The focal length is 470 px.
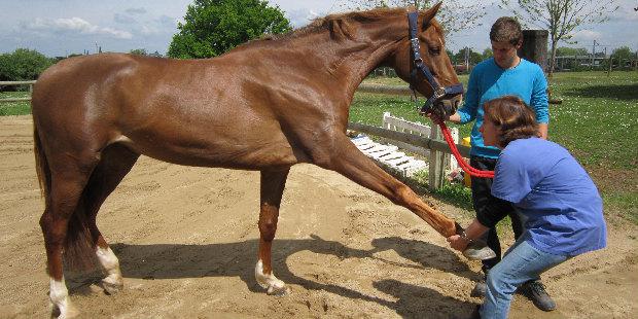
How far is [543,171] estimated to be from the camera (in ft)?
7.68

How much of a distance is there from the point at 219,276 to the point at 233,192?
2.26 meters

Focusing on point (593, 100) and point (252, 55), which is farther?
point (593, 100)

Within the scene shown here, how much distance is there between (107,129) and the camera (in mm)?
3152

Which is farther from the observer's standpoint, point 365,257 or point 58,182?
point 365,257

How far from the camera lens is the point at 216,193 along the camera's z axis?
604 cm

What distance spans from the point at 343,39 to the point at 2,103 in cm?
2091

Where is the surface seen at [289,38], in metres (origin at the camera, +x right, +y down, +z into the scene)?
(-0.21, -0.88, 3.44)

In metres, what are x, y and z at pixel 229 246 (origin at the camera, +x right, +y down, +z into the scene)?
(-0.84, 0.82, 4.48)

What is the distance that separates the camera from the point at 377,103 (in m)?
19.2

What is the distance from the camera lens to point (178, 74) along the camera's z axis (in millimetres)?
3186

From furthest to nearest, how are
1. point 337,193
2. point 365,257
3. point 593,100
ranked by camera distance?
point 593,100 > point 337,193 > point 365,257

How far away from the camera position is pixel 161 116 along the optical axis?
3.10 m

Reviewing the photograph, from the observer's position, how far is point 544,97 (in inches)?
128

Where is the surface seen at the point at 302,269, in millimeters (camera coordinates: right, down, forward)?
(-143, 924, 3992)

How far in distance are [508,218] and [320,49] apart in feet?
9.57

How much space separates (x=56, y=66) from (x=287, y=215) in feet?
8.99

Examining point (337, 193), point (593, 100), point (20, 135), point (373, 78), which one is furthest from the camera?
point (373, 78)

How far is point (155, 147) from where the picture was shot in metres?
3.20

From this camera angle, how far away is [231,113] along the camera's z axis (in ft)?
10.2

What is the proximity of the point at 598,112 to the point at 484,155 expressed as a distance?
11.4 m

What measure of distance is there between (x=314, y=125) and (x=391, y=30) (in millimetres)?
913

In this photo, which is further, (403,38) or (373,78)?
(373,78)
